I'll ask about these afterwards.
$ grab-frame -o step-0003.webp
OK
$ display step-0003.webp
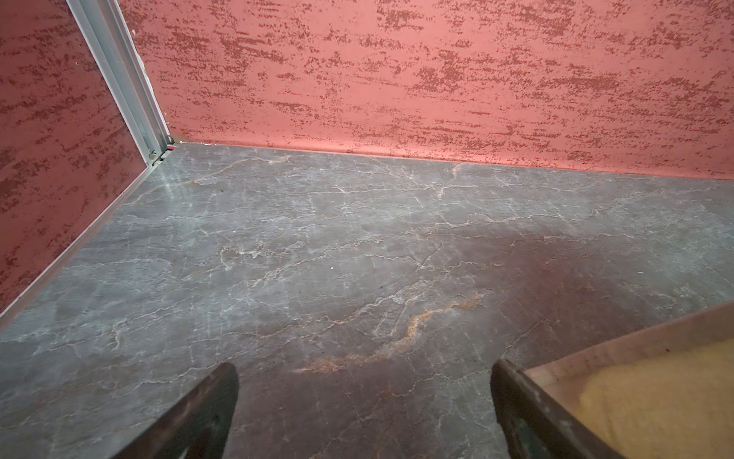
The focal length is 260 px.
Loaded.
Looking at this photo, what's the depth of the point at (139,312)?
201mm from the camera.
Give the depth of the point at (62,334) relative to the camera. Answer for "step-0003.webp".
Depth: 185mm.
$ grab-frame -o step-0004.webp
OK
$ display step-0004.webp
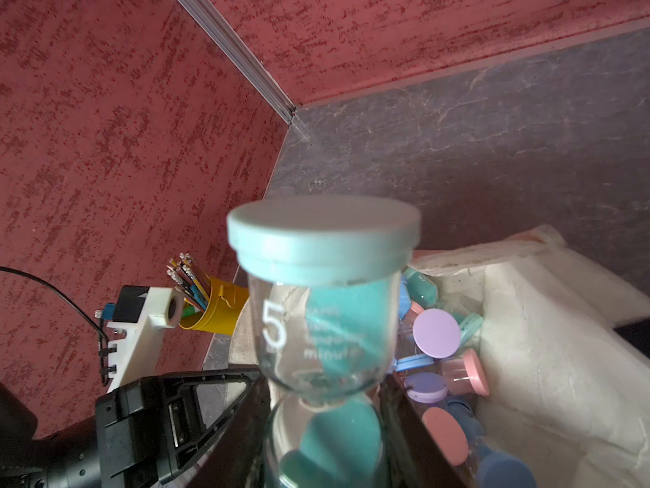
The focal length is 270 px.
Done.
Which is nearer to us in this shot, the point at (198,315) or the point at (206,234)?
The point at (198,315), by the look of it.
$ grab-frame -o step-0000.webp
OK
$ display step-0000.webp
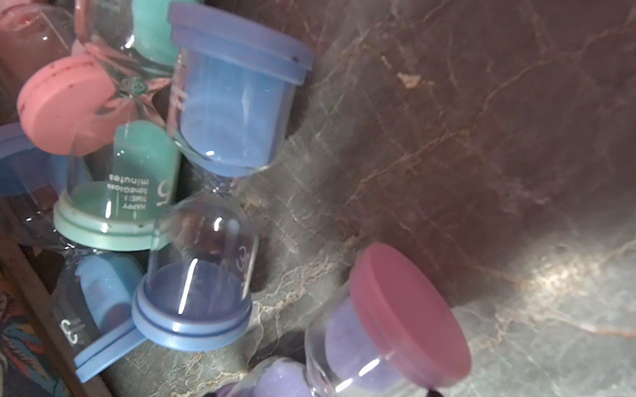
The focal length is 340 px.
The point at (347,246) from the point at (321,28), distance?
Close to 74mm.
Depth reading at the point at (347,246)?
It's about 132mm away.
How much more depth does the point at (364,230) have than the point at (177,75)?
Roughly 24mm.
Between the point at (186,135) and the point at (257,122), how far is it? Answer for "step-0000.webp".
The distance is about 23mm.
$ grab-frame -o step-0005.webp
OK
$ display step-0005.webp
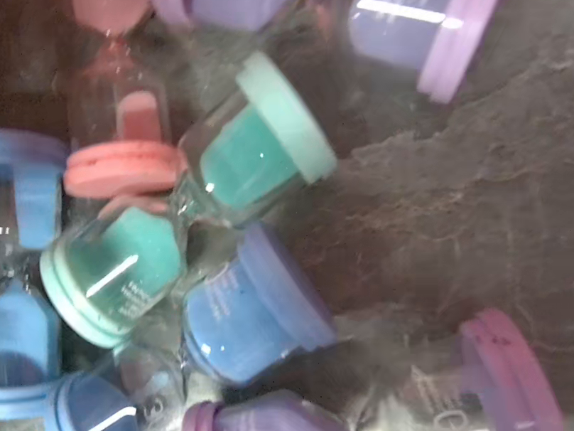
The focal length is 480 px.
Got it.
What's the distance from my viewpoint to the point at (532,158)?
176mm.
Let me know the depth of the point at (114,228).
164mm from the camera.
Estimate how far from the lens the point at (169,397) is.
Somewhere near 172mm.
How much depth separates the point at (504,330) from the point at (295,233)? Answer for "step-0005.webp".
Roughly 44mm farther from the camera.
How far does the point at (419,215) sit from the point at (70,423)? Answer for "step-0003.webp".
I'd say 319mm.
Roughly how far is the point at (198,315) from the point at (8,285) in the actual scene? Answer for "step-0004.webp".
Estimated: 263mm.
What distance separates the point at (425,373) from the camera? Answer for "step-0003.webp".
That's 192mm.
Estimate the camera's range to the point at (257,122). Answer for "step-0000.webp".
About 105mm.
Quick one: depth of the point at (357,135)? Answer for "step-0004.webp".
Approximately 571mm.
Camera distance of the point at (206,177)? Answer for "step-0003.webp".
I'd estimate 329mm.
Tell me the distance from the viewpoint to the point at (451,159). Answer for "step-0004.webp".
The camera is 439mm from the point at (451,159).
